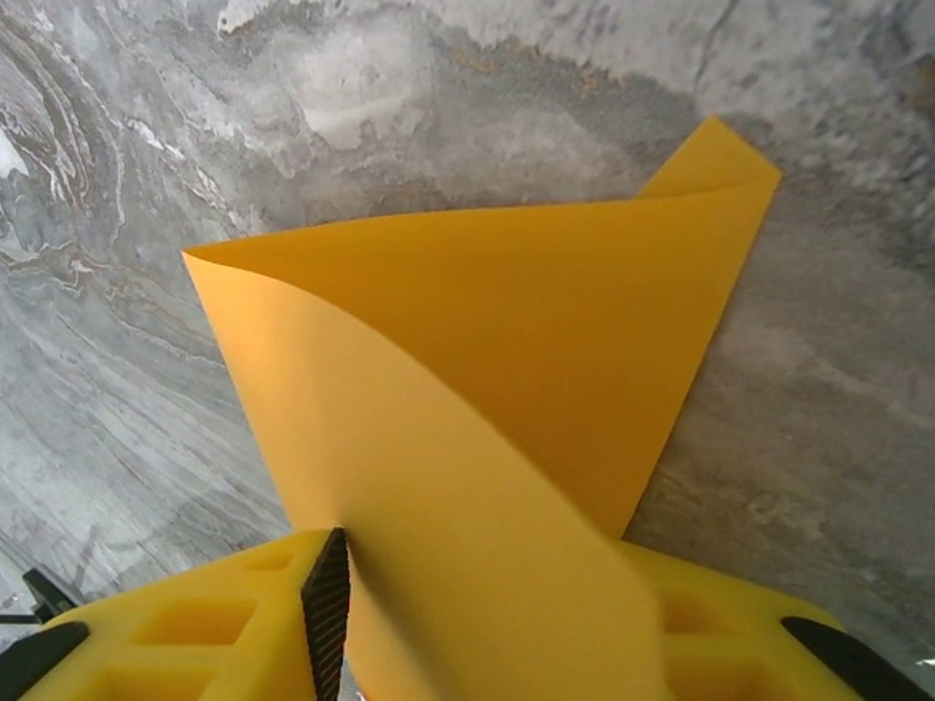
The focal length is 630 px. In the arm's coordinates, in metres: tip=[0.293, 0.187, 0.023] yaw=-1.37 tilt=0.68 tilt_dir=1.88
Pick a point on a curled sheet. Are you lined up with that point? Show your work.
Curled sheet: pixel (461, 382)
Spot straight below the gripper: (440, 547)
Gap right in the image ≈ 0.002 m
Gap up in the image ≈ 0.029 m
Image right, in the arm's axes = (cos(yaw), sin(yaw)) = (cos(-1.37), sin(-1.37)) = (0.199, -0.980)
Image up, in the arm's axes = (-sin(yaw), cos(yaw)) = (0.980, 0.199)
Move = gap right * image right + gap up * image up = 0.002 * (0.199, -0.980) + 0.029 * (0.980, 0.199) = (0.029, 0.004) m
Target = tip + move = (0.293, 0.187) + (0.029, 0.004) = (0.322, 0.191) m
Distance to move = sqrt(0.029^2 + 0.004^2) = 0.029 m
Lined up (within 0.02 m)? 0.029 >= 0.02, so no
